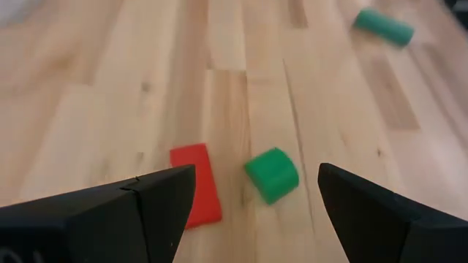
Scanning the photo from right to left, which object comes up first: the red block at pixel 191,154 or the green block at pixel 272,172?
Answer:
the green block
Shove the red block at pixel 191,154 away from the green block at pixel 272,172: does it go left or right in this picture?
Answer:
left
